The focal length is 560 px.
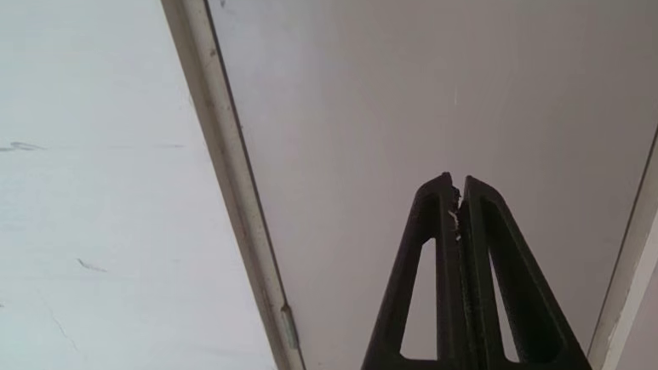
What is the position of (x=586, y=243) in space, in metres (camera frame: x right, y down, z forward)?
(0.365, 0.082, 0.745)

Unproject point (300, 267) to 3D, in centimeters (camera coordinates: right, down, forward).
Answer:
(-4.2, 12.5, 85.0)

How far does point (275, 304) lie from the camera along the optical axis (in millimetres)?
911

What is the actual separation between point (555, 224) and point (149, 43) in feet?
1.79

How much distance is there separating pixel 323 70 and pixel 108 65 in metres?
0.23

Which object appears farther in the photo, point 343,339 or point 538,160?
point 343,339

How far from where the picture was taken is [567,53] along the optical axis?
583 mm

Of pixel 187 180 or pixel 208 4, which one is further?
pixel 187 180

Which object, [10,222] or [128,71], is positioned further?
[10,222]

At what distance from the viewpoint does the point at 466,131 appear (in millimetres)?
661

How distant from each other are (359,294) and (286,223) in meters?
0.18

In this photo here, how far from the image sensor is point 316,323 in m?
0.93

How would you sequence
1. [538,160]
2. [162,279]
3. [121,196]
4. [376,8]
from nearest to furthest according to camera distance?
1. [376,8]
2. [538,160]
3. [121,196]
4. [162,279]

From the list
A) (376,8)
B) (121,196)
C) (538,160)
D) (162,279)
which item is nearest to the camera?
(376,8)

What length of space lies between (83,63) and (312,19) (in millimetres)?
252

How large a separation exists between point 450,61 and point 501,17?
7.1 centimetres

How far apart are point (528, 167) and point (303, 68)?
0.30m

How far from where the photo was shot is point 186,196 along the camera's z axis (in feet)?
2.45

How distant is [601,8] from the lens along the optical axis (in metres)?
0.55

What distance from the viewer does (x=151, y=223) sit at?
0.79 metres

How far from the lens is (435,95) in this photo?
0.64 m

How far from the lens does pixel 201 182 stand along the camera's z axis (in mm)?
728

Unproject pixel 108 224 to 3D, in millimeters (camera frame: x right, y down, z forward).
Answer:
(-294, 54, 796)
